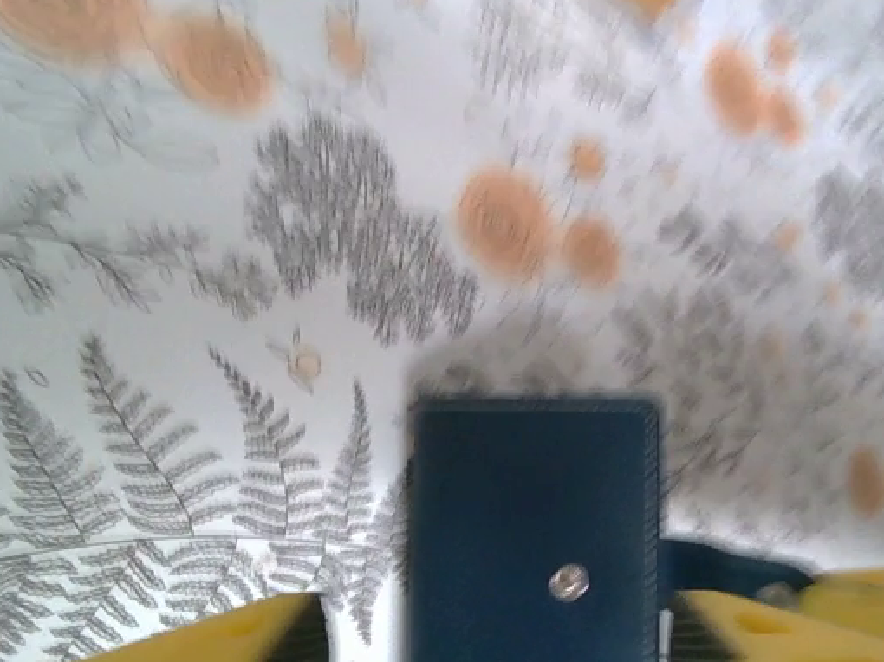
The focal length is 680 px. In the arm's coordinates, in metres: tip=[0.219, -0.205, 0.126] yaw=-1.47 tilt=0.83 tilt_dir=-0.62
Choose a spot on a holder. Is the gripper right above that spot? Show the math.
Holder: at (534, 565)
Going straight down, the gripper lands at: (255, 551)
Error right in the picture ~ 0.066 m
Error up in the picture ~ -0.006 m
Picture right, in the arm's axes = (cos(yaw), sin(yaw)) = (cos(-1.47), sin(-1.47)) = (0.101, -0.995)
Picture up, in the arm's axes = (-sin(yaw), cos(yaw)) = (0.995, 0.101)
Move = error right * picture right + error up * picture up = 0.066 * (0.101, -0.995) + (-0.006) * (0.995, 0.101) = (0.001, -0.066) m
Target = tip + move = (0.219, -0.205) + (0.001, -0.066) = (0.220, -0.271) m
Length of the move = sqrt(0.001**2 + (-0.066)**2) = 0.066 m
Lined up (within 0.02 m)? 0.066 >= 0.02, so no
